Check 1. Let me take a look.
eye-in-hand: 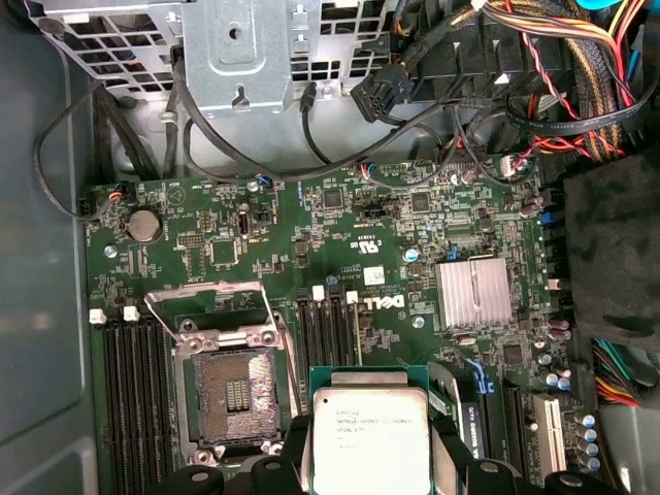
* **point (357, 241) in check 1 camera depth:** 270 millimetres
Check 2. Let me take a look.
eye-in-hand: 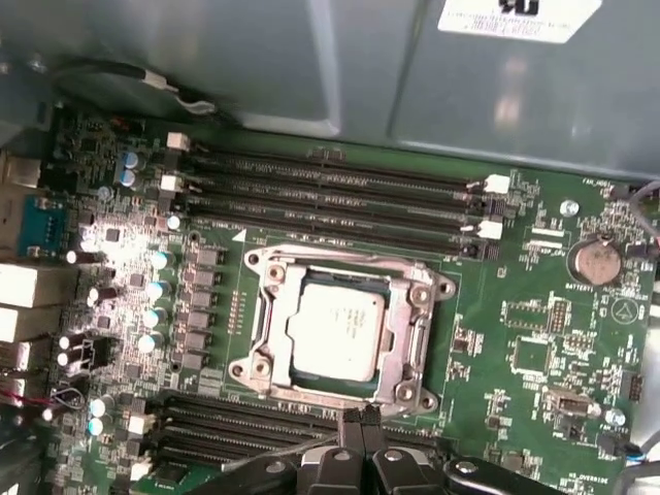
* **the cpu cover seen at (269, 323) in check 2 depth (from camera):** 197 millimetres
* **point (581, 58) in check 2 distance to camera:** 101 millimetres
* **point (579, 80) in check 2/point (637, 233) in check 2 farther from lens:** point (637, 233) in check 2
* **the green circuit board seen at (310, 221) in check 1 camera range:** 269 millimetres
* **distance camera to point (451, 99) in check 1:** 232 millimetres
